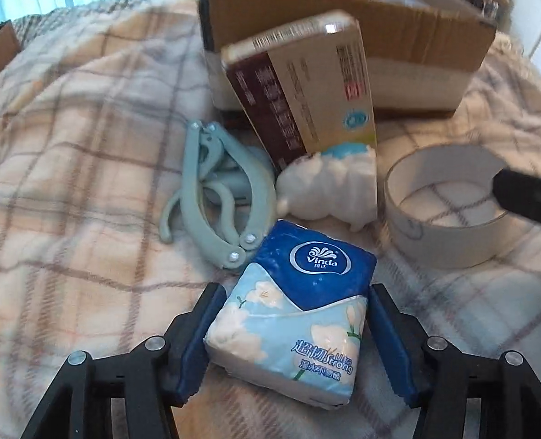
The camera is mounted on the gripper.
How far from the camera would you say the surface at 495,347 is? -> It's 6.9 cm away.
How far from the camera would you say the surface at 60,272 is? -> It's 11.1 cm away.
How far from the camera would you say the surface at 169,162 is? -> It's 19.0 cm away.
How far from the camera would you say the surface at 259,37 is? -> It's 13.1 cm away.
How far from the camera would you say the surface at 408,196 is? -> It's 17.6 cm away.
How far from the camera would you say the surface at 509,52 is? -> It's 27.6 cm away.
